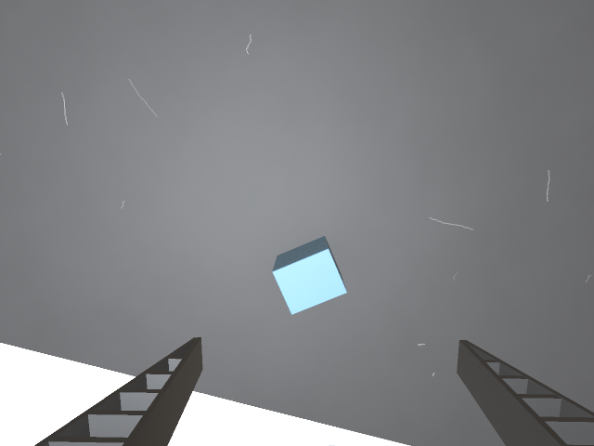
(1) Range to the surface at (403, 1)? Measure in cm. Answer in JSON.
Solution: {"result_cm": 27.4}
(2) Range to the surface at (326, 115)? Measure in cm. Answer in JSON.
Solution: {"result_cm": 28.8}
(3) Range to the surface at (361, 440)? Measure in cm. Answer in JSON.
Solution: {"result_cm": 33.3}
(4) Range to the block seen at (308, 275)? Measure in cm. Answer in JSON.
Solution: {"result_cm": 26.0}
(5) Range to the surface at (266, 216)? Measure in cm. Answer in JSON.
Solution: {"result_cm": 30.2}
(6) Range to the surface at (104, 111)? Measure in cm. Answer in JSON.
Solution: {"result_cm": 29.2}
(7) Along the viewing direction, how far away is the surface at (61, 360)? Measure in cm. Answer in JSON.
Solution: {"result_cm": 32.7}
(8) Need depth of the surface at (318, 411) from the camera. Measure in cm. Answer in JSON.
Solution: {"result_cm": 32.9}
